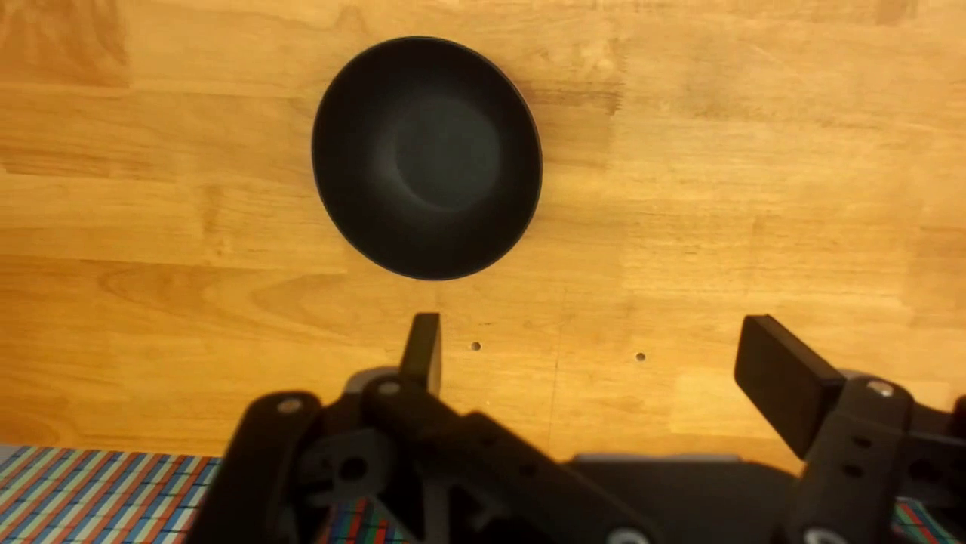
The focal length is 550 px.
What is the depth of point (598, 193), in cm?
48.1
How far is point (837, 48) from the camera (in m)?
0.44
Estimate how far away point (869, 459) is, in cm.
8.7
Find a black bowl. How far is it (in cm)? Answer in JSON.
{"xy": [427, 163], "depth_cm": 47.1}
